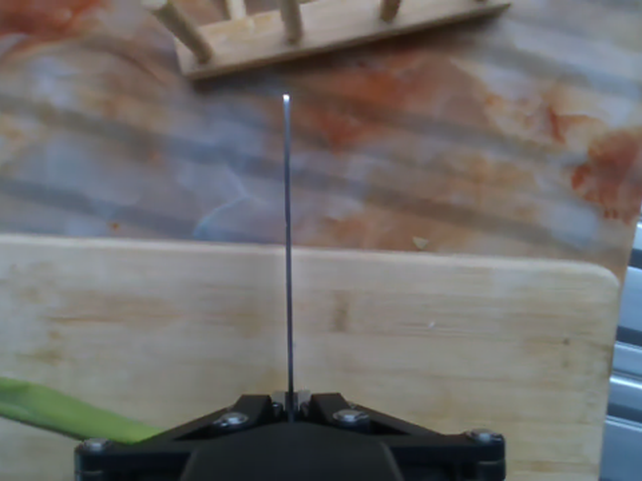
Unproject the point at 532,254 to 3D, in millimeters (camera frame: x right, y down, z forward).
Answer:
(105, 7, 304)

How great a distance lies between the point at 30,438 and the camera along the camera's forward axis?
0.294 metres

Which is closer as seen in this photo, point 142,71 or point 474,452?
point 474,452

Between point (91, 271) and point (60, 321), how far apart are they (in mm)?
29

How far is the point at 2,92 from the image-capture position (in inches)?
11.52

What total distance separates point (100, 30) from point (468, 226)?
20.4 cm

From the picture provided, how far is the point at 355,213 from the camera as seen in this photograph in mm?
301

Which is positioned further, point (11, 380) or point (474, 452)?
point (11, 380)

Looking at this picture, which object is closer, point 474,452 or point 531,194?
point 474,452

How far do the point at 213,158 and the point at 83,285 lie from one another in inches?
3.43

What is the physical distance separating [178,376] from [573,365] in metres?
0.189

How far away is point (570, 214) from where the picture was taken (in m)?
0.303

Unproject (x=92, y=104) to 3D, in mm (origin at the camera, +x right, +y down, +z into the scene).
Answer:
(-112, -67, 294)

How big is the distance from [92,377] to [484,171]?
0.216 meters

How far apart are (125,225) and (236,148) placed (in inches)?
2.67

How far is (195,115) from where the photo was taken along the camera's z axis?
0.968ft

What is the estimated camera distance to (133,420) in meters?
0.294

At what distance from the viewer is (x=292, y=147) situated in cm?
29.7

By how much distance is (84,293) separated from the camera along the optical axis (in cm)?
28.7

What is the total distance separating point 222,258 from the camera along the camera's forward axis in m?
0.287

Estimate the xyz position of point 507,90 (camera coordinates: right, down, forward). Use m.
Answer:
(0.090, -0.073, 0.296)
